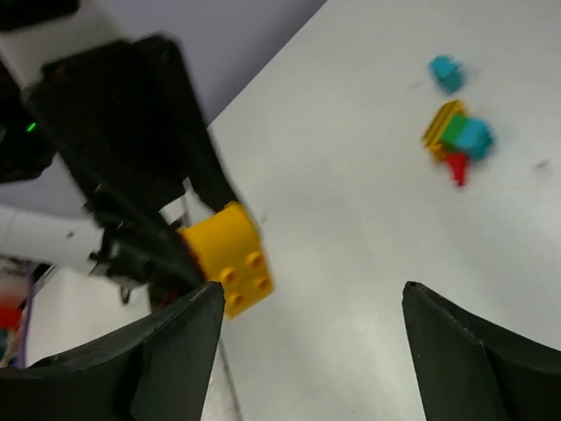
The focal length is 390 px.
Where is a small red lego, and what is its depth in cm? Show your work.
Position in the image: (458, 160)
Opposite edges: (457, 153), (457, 184)
Size in the image = 184 − 153 = 31 px
True size ≈ 3.4 cm
Depth = focal length × true size ÷ size in the image = 390 × 3.4 ÷ 31 = 42.8 cm
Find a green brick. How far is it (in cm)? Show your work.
Position in the image: (458, 122)
Opposite edges: (446, 143), (462, 115)
Size in the image = √((462 − 446)² + (143 − 115)²) = 32 px
True size ≈ 3.4 cm
Depth = focal length × true size ÷ size in the image = 390 × 3.4 ÷ 32 = 41.4 cm
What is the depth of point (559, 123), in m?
0.37
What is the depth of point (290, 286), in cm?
50.1
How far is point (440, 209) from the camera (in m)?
0.42
